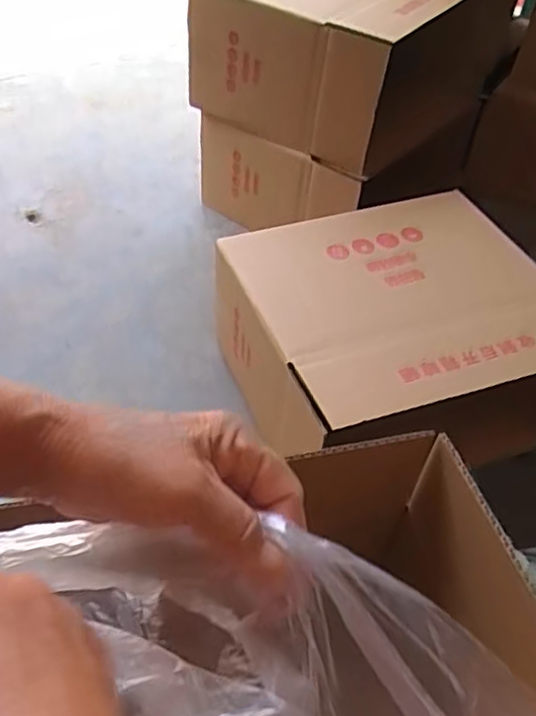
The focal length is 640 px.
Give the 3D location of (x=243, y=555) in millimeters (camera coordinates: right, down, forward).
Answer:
(-11, 85, 274)

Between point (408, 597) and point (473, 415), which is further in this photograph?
point (473, 415)

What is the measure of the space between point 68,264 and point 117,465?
929 millimetres

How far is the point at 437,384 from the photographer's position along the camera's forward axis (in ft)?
2.284

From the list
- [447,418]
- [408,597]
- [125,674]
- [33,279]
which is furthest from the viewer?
[33,279]

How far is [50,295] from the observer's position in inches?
42.56

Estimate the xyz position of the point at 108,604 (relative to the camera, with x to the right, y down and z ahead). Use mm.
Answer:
(-84, 130, 334)

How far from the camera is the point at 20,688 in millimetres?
164

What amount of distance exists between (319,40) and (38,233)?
1.966 ft

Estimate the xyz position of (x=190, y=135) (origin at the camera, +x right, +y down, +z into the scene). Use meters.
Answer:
(-0.173, -0.497, 1.438)

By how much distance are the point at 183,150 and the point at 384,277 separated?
745 millimetres

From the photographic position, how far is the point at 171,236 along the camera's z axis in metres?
1.169

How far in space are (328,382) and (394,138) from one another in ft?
1.633

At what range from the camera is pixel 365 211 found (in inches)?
35.40

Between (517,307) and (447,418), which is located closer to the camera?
(447,418)

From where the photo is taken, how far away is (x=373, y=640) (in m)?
0.299

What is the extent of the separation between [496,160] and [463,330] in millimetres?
629

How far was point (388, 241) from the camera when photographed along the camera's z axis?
0.864 m

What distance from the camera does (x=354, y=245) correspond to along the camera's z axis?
0.849 meters

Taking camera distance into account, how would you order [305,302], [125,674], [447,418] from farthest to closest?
[305,302] > [447,418] > [125,674]

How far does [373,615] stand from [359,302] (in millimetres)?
512

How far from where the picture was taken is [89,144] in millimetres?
1397
